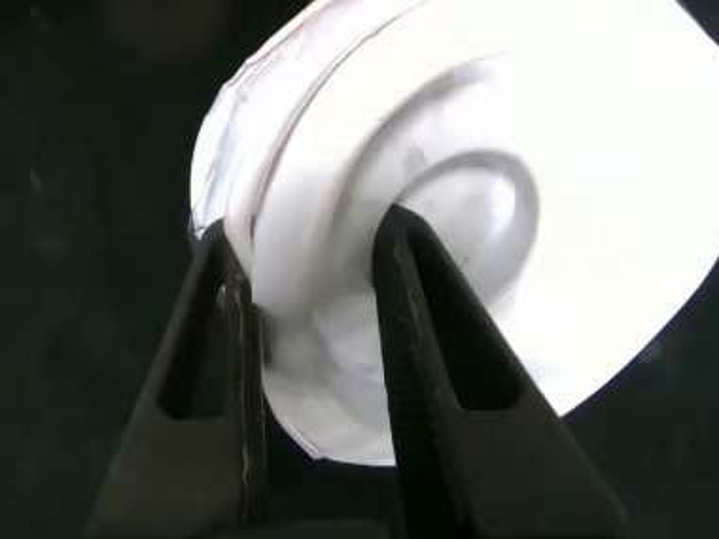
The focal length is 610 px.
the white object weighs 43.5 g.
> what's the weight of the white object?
43.5 g
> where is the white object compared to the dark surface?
the white object is in front of the dark surface, which shows all around it.
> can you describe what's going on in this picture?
a dark two-fingered gripper is reaching in from the bottom of the view. its fingers are at a shiny white rounded object with curved ridges, one finger over its face and the other by its left edge. the background is very dark.
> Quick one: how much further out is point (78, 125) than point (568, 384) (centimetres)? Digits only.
4.8
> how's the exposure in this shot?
overexposed on the right, with blown-out highlights
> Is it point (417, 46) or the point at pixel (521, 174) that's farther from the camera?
point at pixel (521, 174)
